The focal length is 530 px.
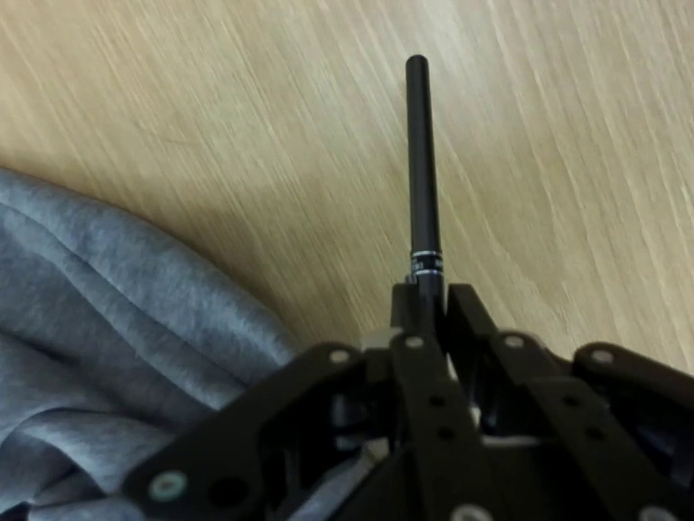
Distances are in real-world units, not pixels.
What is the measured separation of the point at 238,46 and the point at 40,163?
12.4 cm

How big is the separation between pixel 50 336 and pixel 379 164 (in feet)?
0.62

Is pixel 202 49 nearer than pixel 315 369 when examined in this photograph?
No

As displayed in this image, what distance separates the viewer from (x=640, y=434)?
114 millimetres

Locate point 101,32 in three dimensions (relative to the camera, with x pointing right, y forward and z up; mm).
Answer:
(-121, 258, 112)

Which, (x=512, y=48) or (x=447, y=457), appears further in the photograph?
(x=512, y=48)

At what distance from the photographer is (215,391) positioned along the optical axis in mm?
238

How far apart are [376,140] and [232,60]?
0.08 metres

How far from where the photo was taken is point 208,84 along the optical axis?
0.26 metres

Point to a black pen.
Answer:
[422, 174]

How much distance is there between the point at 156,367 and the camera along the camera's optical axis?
0.24 metres

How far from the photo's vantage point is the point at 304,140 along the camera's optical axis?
26.1 cm

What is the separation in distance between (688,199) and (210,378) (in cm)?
23.6

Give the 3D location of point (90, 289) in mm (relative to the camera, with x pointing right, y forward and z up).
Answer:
(-127, 259, -14)

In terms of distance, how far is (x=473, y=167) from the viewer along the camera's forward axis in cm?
25.6

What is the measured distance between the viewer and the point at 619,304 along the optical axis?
0.867 feet

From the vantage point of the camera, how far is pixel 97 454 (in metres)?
0.22

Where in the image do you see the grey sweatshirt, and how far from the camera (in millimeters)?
(64,290), 272 millimeters
